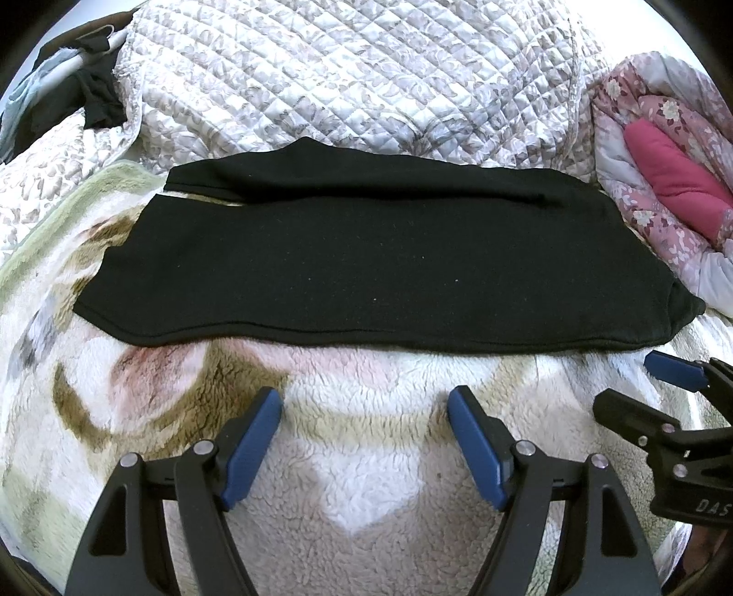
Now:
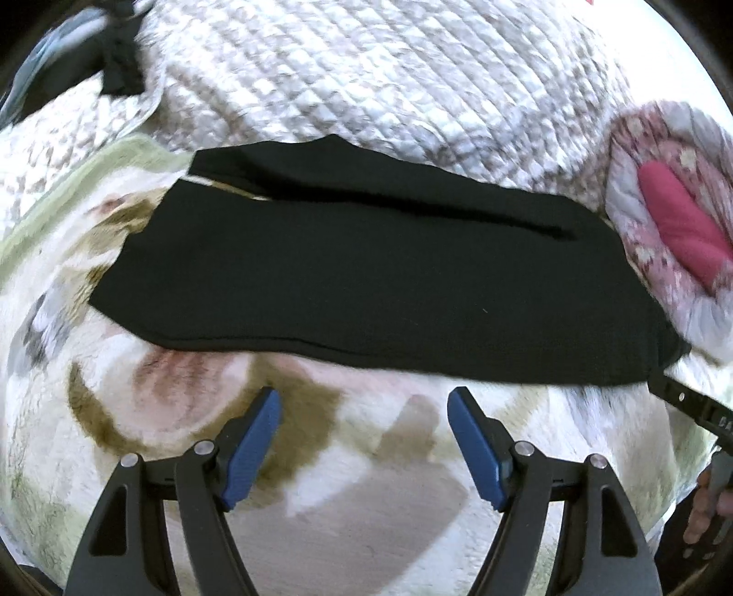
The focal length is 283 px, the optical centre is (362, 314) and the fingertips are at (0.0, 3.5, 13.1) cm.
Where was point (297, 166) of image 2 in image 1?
[273, 171]
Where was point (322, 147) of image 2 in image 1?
[297, 151]
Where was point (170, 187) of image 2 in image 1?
[147, 203]
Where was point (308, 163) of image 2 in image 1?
[284, 167]
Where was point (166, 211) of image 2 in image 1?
[144, 225]
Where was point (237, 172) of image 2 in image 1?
[212, 183]
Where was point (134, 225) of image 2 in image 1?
[115, 240]
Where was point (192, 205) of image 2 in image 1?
[169, 217]
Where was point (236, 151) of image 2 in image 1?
[211, 164]
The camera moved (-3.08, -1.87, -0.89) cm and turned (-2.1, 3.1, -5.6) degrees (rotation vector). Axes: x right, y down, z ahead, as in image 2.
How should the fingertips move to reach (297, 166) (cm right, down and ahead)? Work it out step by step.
Same point in image 1: (273, 171)
Lens distortion: too large to triangulate
Depth by eye ~ 22.8 cm
Right of the camera ~ -6.0 cm
Down from the camera ~ -13.5 cm
From the fingertips = (right, down, depth) - fingertips = (-6.0, -13.5, 22.8) - (0.0, 3.5, 13.1) = (-6.0, -17.0, 9.7) cm
Is that point where the fingertips would close? no
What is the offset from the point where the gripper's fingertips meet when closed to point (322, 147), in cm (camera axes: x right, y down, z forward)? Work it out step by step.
Same point in image 1: (297, 151)
Lens distortion: too large to triangulate
Depth by eye ~ 25.4 cm
Right of the camera ~ -4.1 cm
Down from the camera ~ -17.3 cm
From the fingertips = (right, down, depth) - fingertips = (-4.1, -17.3, 25.4) - (0.0, 3.5, 13.1) = (-4.1, -20.8, 12.3) cm
Is that point where the fingertips would close? no
